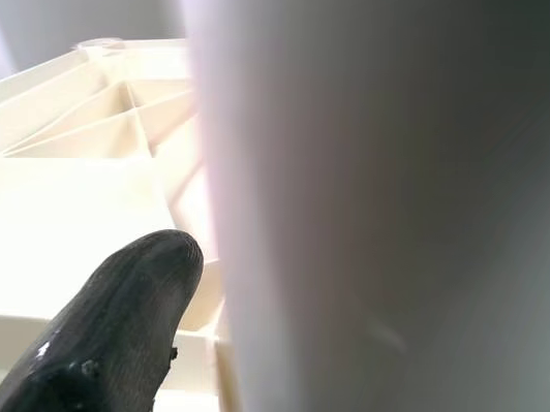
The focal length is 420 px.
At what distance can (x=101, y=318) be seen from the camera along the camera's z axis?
0.214 feet

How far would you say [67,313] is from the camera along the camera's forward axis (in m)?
0.070

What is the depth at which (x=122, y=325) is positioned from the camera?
0.218 feet

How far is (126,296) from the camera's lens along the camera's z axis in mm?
70

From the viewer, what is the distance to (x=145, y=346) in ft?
0.241

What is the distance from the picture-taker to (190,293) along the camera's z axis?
98 millimetres

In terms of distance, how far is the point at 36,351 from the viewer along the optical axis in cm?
6.2

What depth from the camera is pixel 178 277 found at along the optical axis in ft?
0.274
